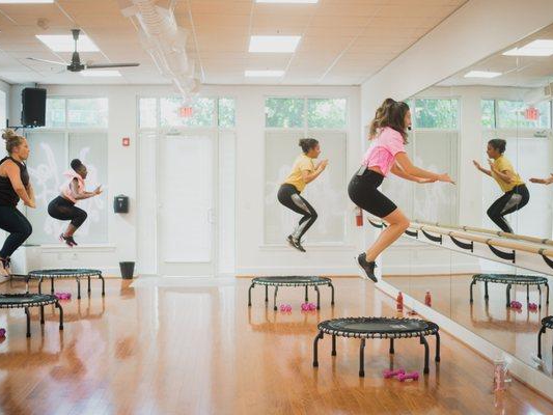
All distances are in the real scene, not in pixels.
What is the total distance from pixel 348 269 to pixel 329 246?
0.51 m

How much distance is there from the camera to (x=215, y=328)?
7.82 meters

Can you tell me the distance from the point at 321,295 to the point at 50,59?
501 centimetres

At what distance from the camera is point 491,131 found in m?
6.49

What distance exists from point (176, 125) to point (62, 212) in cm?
412

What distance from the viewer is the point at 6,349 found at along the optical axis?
6784 millimetres

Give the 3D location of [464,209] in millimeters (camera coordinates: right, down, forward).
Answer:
(1871, 16, 7274)

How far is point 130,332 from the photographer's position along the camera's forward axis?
7.59 metres

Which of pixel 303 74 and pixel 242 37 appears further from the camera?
pixel 303 74

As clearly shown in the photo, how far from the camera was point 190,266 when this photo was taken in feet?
41.3

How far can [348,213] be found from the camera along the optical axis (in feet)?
41.7

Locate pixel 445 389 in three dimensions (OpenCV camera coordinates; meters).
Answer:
(1.25, 1.34, 5.39)

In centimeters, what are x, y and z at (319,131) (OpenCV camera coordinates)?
(73, -132, 1264)

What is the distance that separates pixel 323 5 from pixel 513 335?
3641 mm

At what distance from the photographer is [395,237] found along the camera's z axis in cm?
534

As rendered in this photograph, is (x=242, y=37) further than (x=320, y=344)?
Yes

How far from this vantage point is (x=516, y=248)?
553cm

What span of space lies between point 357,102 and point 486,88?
607 cm

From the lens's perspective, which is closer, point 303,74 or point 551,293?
point 551,293

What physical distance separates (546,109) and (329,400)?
105 inches

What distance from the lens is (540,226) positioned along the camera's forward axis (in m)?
5.53

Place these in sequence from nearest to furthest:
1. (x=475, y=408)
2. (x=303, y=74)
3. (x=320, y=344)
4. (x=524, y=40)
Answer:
(x=475, y=408) < (x=524, y=40) < (x=320, y=344) < (x=303, y=74)

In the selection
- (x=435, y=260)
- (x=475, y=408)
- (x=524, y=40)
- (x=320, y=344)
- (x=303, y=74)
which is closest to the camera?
(x=475, y=408)
